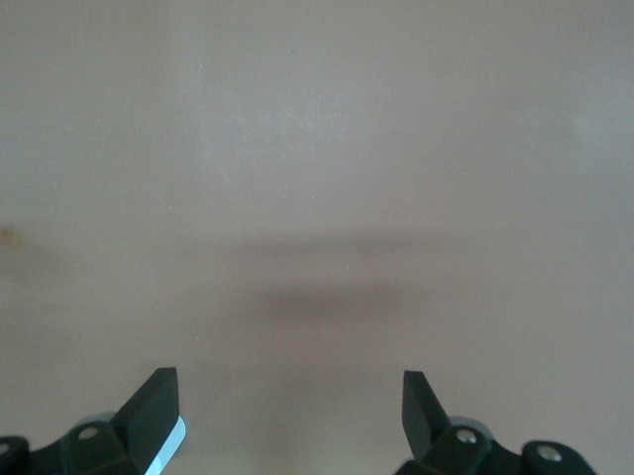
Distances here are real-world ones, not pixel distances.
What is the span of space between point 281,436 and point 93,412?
30.3 centimetres

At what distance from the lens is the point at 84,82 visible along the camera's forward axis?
0.522 metres

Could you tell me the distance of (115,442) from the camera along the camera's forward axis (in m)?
0.106

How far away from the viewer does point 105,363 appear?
1.941ft

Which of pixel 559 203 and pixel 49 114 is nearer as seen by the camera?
pixel 49 114

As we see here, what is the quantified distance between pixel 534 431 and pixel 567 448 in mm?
662

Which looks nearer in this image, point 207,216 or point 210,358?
point 207,216

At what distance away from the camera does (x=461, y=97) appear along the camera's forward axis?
542mm

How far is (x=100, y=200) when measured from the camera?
0.550m

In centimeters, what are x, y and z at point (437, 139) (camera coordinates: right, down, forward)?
(17.0, -14.4, 55.0)

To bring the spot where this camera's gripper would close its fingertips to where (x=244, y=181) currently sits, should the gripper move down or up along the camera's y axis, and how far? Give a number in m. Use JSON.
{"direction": "up", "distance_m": 0.143}

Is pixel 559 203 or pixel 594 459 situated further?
pixel 594 459

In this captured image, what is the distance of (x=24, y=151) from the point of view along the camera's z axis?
1.753 feet

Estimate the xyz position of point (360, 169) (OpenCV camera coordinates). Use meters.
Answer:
(0.059, -0.100, 0.555)

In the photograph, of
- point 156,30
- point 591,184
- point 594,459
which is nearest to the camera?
point 156,30

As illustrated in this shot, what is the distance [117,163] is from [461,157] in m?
0.494

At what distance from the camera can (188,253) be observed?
56.7 cm

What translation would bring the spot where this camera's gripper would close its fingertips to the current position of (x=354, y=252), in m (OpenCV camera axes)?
(0.063, -0.039, 0.411)

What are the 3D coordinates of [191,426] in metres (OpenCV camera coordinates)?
(-0.206, 0.302, 0.614)

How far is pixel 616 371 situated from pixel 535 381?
134mm

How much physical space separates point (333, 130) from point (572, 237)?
1.305 feet

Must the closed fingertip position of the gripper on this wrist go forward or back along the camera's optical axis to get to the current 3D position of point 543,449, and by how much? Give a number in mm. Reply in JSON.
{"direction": "back", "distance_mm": 67}

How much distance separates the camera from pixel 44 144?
534mm

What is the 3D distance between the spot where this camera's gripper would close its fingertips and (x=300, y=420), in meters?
0.511

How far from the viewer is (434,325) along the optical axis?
0.597 m

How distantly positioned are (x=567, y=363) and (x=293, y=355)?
0.439 meters

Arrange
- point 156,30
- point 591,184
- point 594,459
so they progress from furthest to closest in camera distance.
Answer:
point 594,459 → point 591,184 → point 156,30
